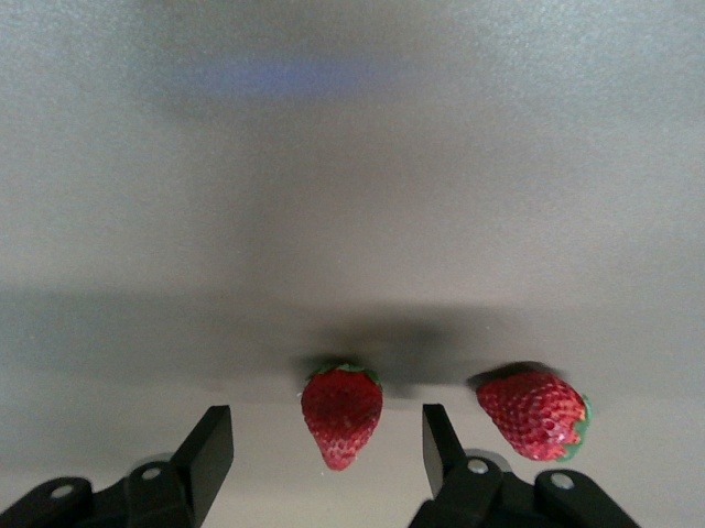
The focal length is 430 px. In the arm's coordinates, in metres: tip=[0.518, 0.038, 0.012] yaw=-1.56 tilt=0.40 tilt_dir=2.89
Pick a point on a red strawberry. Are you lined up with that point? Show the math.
Red strawberry: at (342, 398)
Spot straight below the gripper: (327, 420)
Offset right in the image ≈ 0.007 m
Offset up in the image ≈ 0.014 m
Image right, in the arm's axes = (cos(yaw), sin(yaw)) = (cos(-1.56), sin(-1.56)) = (0.011, -1.000)
Image up, in the arm's axes = (-sin(yaw), cos(yaw)) = (1.000, 0.011)
Move = offset right × image right + offset up × image up = 0.007 × (0.011, -1.000) + 0.014 × (1.000, 0.011) = (0.014, -0.007) m
Goal = tip + move = (0.518, 0.038) + (0.014, -0.007) = (0.532, 0.031) m
Length of the move = √(0.014² + (-0.007)²) = 0.016 m
Lined up (within 0.02 m)? 0.016 < 0.02, so yes
